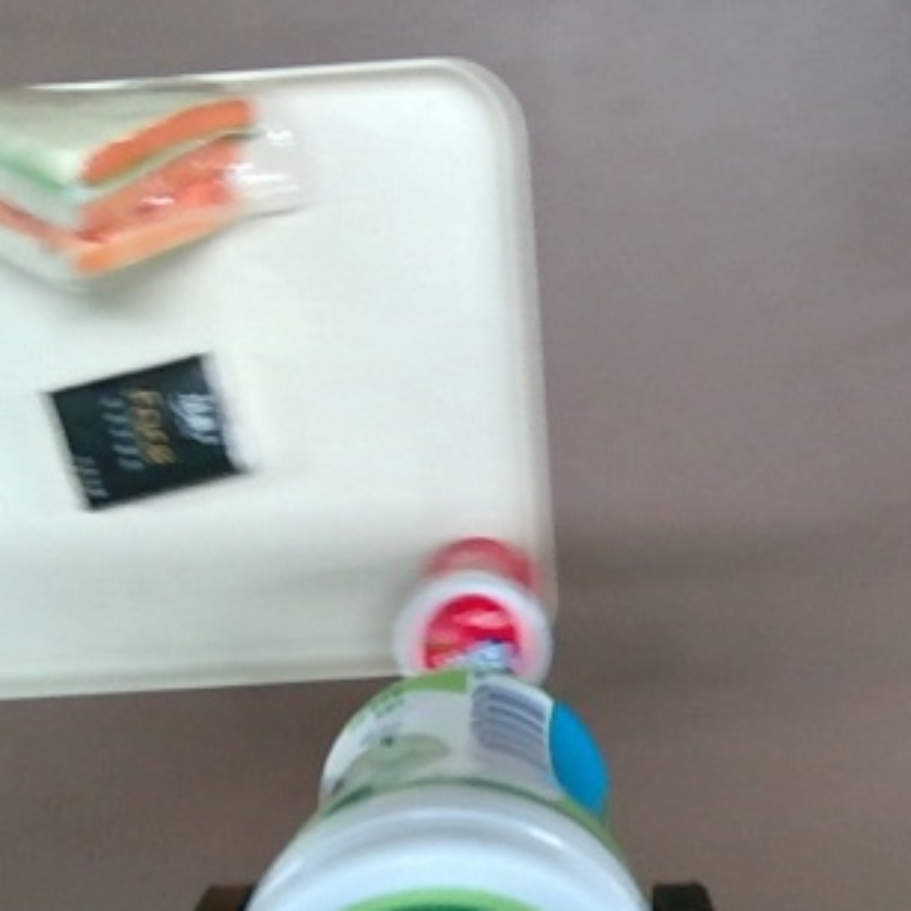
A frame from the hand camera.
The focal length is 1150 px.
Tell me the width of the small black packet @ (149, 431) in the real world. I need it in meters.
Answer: I'd say 0.069 meters.
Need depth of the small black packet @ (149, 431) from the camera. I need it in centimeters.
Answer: About 49.3 centimeters.
